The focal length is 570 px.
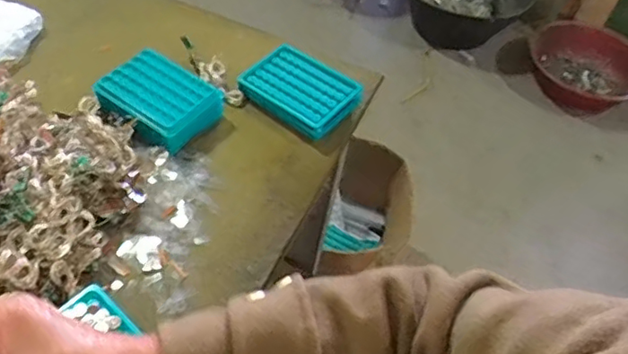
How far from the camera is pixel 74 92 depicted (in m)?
0.70

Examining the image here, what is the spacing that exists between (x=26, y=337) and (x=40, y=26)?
55.8 centimetres

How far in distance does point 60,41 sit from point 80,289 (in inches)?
15.78

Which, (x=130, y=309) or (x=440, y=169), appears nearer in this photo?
(x=130, y=309)

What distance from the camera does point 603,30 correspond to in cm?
173.7

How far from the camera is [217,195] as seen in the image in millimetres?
612

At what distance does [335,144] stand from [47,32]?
43.7 cm

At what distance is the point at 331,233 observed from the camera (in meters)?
1.28

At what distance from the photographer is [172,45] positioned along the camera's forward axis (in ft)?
2.46

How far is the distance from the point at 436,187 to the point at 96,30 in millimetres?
1150

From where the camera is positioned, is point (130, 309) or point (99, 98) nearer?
point (130, 309)

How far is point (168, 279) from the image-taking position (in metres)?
0.55

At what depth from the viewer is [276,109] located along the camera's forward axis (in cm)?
68.4

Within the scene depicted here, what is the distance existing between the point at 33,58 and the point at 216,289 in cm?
43.5

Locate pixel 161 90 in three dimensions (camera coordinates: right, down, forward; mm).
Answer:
(-177, -101, 646)

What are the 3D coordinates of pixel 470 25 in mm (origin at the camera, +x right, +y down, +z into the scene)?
(497, -484, 1862)

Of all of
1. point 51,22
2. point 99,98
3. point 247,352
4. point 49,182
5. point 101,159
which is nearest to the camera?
point 247,352

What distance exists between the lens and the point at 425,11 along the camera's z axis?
187.8 centimetres

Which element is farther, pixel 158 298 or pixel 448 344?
pixel 158 298

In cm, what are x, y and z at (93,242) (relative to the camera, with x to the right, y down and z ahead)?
(-21.7, 6.4, 54.9)

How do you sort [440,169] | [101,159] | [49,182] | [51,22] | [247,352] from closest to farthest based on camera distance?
[247,352], [49,182], [101,159], [51,22], [440,169]

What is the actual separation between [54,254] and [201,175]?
182 millimetres

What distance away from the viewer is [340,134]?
703 mm
